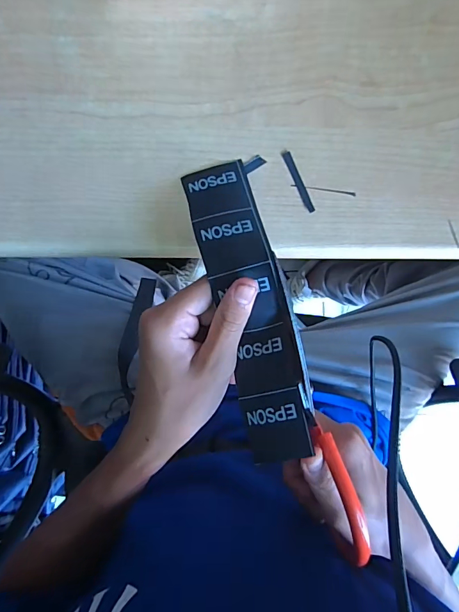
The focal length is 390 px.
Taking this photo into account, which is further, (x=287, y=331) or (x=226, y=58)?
(x=226, y=58)

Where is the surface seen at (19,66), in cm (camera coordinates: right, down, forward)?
(-13.5, -15.5, 26.4)

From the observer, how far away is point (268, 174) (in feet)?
0.878

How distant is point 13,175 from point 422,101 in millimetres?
280

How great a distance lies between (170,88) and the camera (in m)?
0.263

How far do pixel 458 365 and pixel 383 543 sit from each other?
0.295 metres

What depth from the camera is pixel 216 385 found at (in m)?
0.241

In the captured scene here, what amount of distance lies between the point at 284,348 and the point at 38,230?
18.1 centimetres

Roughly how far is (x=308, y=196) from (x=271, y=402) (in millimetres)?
141

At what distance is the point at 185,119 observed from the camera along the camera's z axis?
26.4 cm

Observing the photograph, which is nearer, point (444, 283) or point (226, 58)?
point (226, 58)

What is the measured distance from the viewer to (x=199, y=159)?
0.266 m

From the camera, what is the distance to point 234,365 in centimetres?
24.6

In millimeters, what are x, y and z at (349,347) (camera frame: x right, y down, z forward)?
(159, 54, 507)

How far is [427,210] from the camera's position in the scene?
269 mm

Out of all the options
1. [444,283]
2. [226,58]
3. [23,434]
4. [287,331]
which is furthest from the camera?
[23,434]

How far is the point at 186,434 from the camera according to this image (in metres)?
0.247

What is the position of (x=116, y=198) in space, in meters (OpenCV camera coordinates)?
(-0.075, -0.072, 0.269)

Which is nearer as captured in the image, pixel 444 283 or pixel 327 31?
pixel 327 31

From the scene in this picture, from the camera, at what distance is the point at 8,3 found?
10.24 inches

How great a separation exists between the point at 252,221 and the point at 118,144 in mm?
106

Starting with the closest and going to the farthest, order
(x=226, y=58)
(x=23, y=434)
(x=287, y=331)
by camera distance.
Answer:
1. (x=287, y=331)
2. (x=226, y=58)
3. (x=23, y=434)
